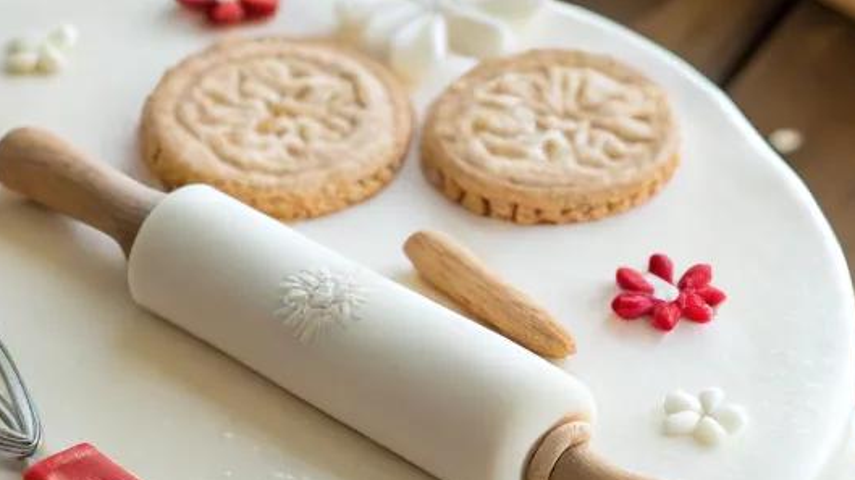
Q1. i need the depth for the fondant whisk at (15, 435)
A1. 79.1 cm

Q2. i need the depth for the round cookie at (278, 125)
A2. 84.9 cm

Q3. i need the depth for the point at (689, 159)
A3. 85.5 cm

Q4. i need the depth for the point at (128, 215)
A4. 81.8 cm

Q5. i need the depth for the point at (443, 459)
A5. 78.4 cm

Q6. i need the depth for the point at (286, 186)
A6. 83.4 cm

